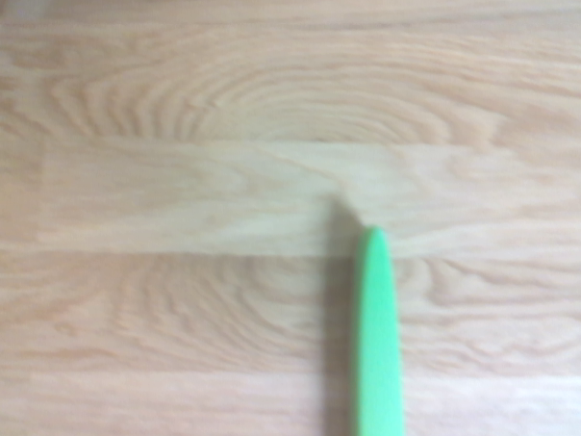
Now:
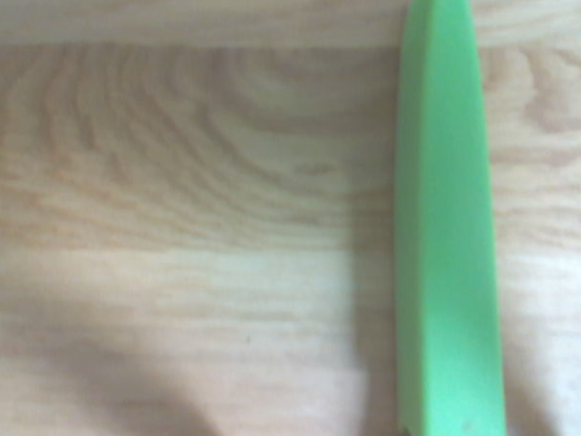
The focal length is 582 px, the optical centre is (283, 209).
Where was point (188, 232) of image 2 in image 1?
[227, 361]
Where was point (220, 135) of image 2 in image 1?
[248, 304]
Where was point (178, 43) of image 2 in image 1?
[225, 251]
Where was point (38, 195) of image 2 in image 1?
[140, 339]
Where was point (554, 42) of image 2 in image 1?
[442, 255]
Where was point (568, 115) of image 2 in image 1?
[450, 297]
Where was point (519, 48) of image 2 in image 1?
[422, 258]
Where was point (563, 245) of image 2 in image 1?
[447, 373]
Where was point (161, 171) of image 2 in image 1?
[212, 325]
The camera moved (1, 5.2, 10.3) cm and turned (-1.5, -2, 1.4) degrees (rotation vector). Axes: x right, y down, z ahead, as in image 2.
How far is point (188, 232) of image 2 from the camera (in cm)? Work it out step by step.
Match in image 1: (227, 361)
Lens distortion: small
Without the rotation = (227, 361) rotated by (1.5, 2, -1.4) degrees = (251, 346)
Parallax in y = 346 − 232 = 114 px
Pixels from centre = 346 − 209 = 137 px
Depth = (focal length × move down − pixels from centre × move ahead) / parallax = (582 × 5.2 − 137 × 10.3) / 114 = (3026.4 − 1411.1) / 114 = 1615.3 / 114 = 14.2 cm
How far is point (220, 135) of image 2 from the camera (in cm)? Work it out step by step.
Match in image 1: (248, 304)
Lens distortion: small
Without the rotation = (248, 304) rotated by (1.5, 2, -1.4) degrees = (271, 289)
Parallax in y = 289 − 135 = 154 px
Pixels from centre = 289 − 209 = 80 px
Depth = (focal length × move down − pixels from centre × move ahead) / parallax = (582 × 5.2 − 80 × 10.3) / 154 = (3026.4 − 824) / 154 = 2202.4 / 154 = 14.3 cm
